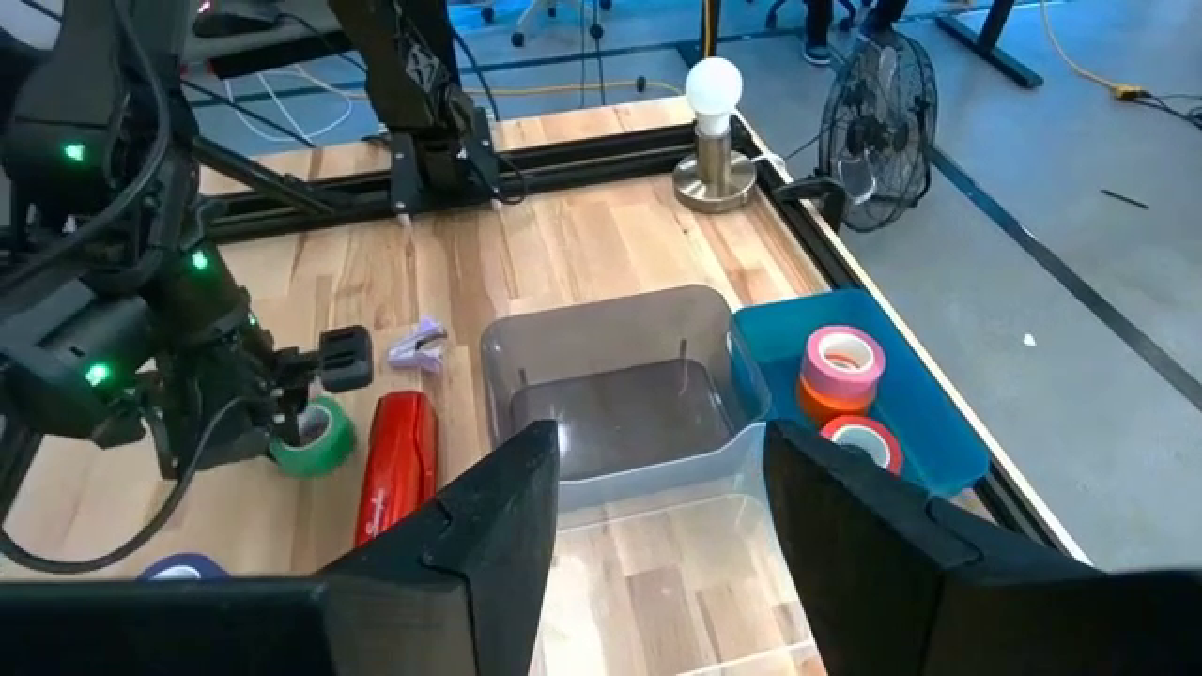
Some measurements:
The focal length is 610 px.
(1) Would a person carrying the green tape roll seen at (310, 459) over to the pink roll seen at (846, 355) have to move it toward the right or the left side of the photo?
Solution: Right
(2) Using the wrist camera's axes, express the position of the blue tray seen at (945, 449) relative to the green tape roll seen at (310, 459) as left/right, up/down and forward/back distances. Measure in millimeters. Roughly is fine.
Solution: 479mm right, then 14mm up, then 33mm back
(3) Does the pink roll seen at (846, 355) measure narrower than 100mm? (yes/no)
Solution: Yes
